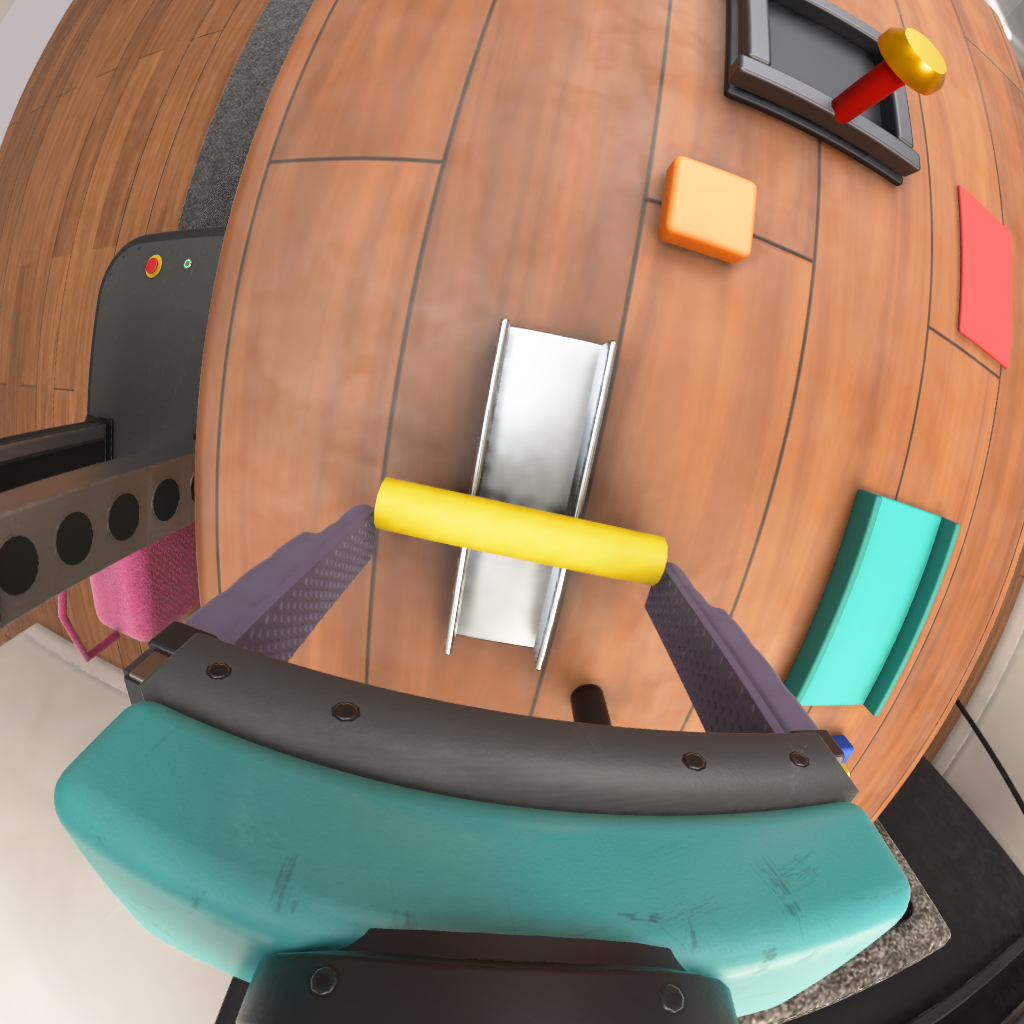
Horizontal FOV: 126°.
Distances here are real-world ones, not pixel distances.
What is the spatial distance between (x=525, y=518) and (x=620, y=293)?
0.116 meters

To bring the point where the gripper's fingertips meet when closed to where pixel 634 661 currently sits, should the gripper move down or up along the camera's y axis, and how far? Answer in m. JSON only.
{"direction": "down", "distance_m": 0.064}

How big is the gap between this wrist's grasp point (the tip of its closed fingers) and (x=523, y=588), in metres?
0.032

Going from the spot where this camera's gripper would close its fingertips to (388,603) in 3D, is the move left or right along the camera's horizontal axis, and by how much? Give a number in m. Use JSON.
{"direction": "left", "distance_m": 0.068}

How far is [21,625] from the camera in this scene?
3.939 feet

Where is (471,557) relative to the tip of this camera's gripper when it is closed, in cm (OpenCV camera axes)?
(-2.2, 0.1, 2.2)

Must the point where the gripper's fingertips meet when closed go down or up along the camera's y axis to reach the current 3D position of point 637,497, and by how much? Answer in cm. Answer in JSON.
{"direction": "up", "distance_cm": 2.9}

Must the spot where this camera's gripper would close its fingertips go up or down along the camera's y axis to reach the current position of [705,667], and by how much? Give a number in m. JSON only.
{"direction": "down", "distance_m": 0.029}

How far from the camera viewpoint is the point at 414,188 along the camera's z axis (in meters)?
0.185

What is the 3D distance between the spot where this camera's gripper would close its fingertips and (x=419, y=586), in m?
0.061

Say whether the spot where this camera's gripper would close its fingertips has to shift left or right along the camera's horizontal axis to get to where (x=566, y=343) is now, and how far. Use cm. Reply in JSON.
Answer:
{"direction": "right", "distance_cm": 2.3}

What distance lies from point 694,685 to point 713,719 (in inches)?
0.78

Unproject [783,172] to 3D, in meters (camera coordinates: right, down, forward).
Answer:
(0.148, -0.185, 0.175)

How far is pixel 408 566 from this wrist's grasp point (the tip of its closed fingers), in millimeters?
62

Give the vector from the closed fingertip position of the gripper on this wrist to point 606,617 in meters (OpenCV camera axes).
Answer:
(0.049, 0.035, 0.035)

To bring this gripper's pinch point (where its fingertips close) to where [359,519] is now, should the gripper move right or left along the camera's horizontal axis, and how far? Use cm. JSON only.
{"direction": "left", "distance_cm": 6.4}

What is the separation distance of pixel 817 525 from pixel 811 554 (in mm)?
18

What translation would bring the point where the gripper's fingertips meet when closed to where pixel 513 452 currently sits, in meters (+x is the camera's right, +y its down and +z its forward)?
(-0.001, -0.049, 0.008)

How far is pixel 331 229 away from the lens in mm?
190

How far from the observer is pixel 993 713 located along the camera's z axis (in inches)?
42.96
